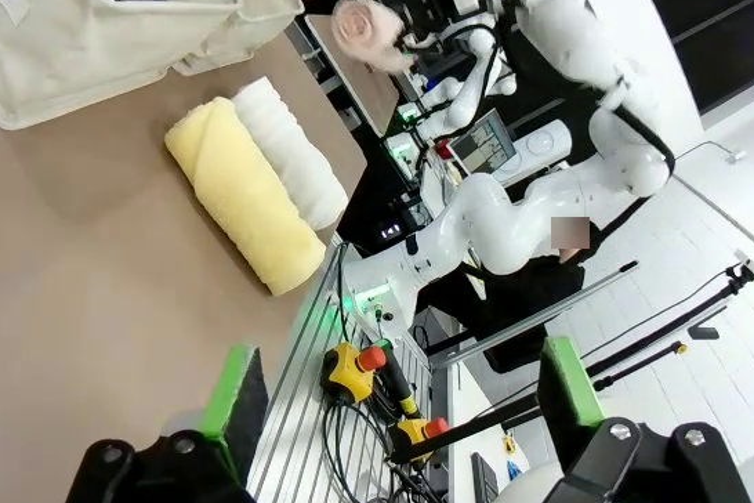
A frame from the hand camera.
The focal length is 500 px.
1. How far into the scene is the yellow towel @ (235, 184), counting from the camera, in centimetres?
48.5 cm
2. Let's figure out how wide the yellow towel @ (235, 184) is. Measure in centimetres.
7.7 cm
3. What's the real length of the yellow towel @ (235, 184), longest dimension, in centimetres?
21.3 cm
